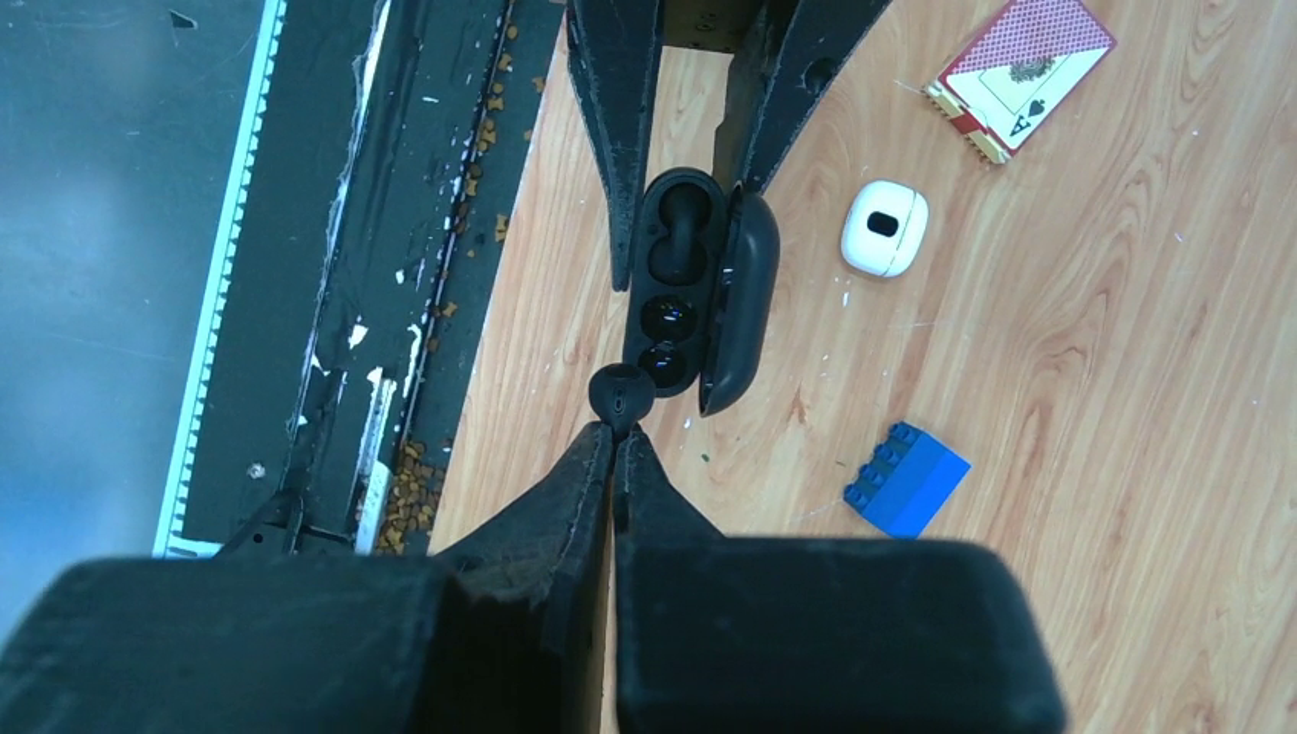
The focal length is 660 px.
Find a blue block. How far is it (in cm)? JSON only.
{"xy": [907, 479], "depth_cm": 39.3}
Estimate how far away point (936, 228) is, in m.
0.407
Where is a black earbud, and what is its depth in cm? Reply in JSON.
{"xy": [618, 393], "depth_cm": 14.8}
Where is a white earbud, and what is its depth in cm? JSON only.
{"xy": [884, 228], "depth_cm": 38.5}
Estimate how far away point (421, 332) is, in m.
0.400
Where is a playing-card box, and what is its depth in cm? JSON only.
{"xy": [1022, 69], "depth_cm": 37.7}
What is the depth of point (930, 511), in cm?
39.7
